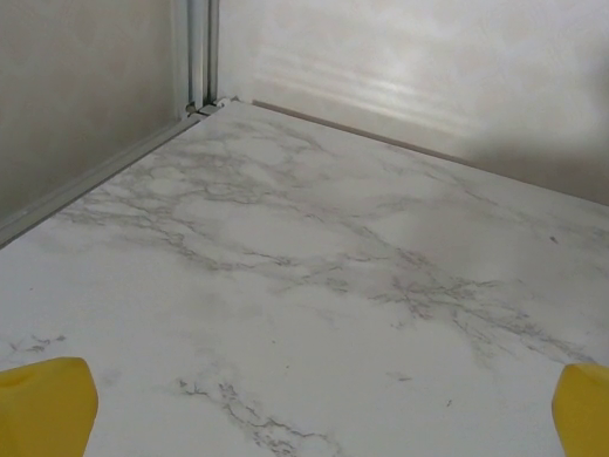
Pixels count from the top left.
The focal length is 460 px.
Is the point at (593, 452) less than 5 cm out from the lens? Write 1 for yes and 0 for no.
0
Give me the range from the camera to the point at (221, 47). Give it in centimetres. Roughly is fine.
52 cm
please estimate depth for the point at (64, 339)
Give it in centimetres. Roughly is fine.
23 cm
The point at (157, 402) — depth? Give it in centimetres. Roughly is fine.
21 cm
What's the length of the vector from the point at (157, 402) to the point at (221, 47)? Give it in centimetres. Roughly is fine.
42 cm
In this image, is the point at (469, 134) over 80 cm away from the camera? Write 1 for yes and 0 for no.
0
